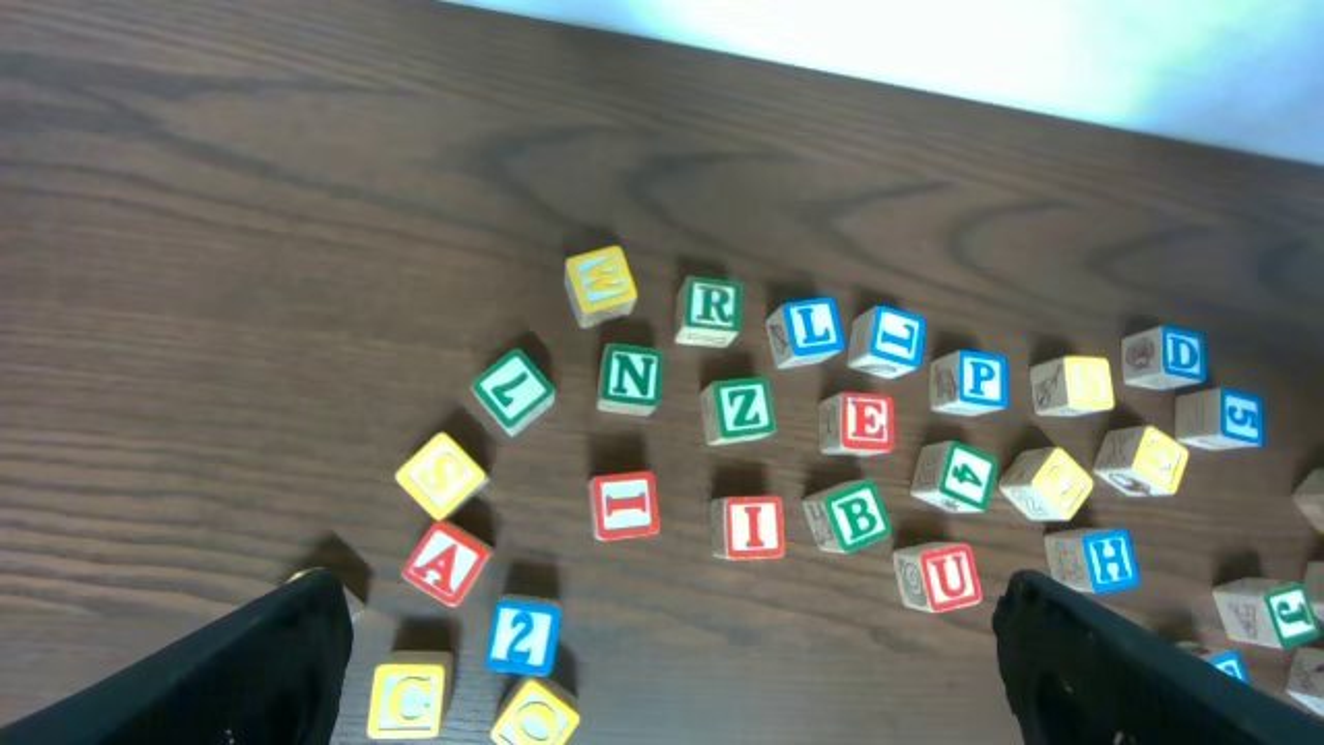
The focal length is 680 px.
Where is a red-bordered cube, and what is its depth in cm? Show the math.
Pixel: (447, 559)
Edge pixels: (428, 592), (465, 532)
Span in the image = √((465 − 428)² + (592 − 532)²) = 70 px
Real span ≈ 3.0 cm
Distance from the camera = focal length × real span / span in the image = 680 × 3.0 / 70 = 29.1 cm
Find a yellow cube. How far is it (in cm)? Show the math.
Pixel: (439, 477)
Edge pixels: (417, 451), (464, 501)
Span in the image = √((464 − 417)² + (501 − 451)²) = 69 px
Real span ≈ 3.2 cm
Distance from the camera = focal length × real span / span in the image = 680 × 3.2 / 69 = 31.5 cm
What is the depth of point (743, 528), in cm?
33.2
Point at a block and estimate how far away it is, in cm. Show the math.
Pixel: (1165, 352)
Edge pixels: (1164, 325), (1164, 390)
Span in the image = 390 − 325 = 65 px
Real span ≈ 4.0 cm
Distance from the camera = focal length × real span / span in the image = 680 × 4.0 / 65 = 41.8 cm
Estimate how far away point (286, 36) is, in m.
0.38
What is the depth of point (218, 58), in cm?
36.7
